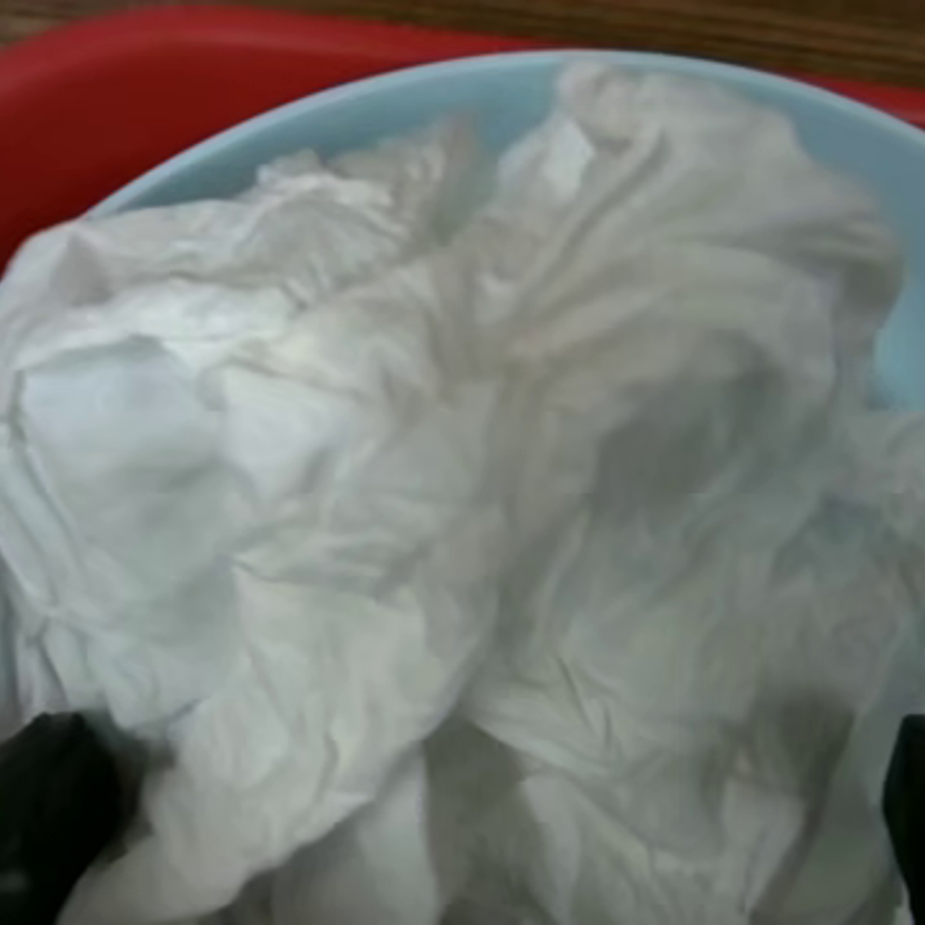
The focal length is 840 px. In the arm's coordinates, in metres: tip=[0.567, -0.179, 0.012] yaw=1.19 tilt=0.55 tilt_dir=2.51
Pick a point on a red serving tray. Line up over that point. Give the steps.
Red serving tray: at (62, 116)
Where the gripper would land: (491, 760)
Gap right in the image ≈ -0.051 m
Gap up in the image ≈ 0.072 m
Image right, in the arm's axes = (cos(yaw), sin(yaw)) = (cos(1.19), sin(1.19)) = (0.372, 0.928)
Image up, in the arm's axes = (-sin(yaw), cos(yaw)) = (-0.928, 0.372)
Move = gap right · image right + gap up · image up = -0.051 · (0.372, 0.928) + 0.072 · (-0.928, 0.372) = (-0.086, -0.021) m
New position = tip + move = (0.567, -0.179) + (-0.086, -0.021) = (0.481, -0.200) m
Distance to move = √((-0.086)² + (-0.021)²) = 0.089 m
Lined up before the move (within 0.02 m)? 0.089 ≥ 0.02, so no
